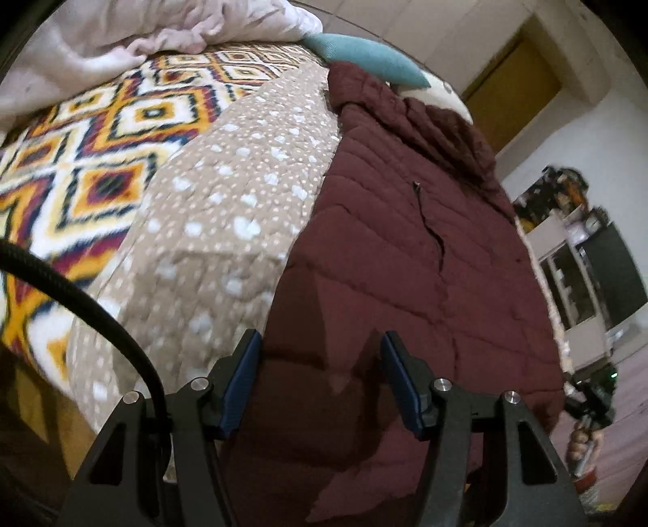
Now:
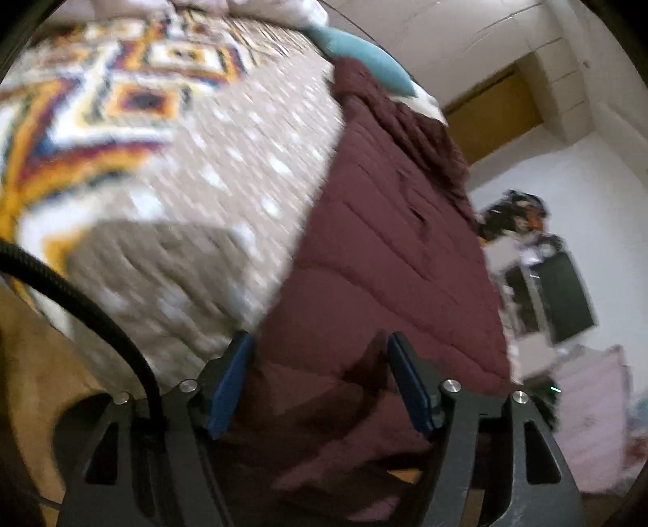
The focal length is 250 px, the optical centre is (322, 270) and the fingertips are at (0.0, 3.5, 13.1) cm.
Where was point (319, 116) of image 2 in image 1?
[307, 139]
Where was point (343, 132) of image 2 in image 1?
[337, 149]
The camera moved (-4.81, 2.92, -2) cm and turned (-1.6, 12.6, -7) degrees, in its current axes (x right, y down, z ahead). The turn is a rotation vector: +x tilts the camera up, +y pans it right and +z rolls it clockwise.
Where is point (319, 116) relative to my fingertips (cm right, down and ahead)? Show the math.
In image 1: (307, 139)
Lens distortion: significant, but it mostly cancels in the depth
With the camera's turn undone = (307, 139) rotated by (1.6, -12.6, 7) degrees = (267, 121)
Parallax in x = 267 - 319 = -52 px
Pixels from centre = 267 - 322 = -55 px
Depth = (focal length * move right - pixels from centre * move ahead) / parallax = (250 * (-4.81) - (-55) * (-2)) / (-52) = (-1202.5 - 110) / (-52) = -1312.5 / (-52) = 25.2 cm
Right of the camera: about -0.3 cm
Down from the camera: about -18.0 cm
Offset = (right, down, depth) - fingertips = (-0.3, -18.0, 25.2) - (0.0, 3.5, 13.1) = (-0.3, -21.5, 12.1) cm
Between the fingers? no
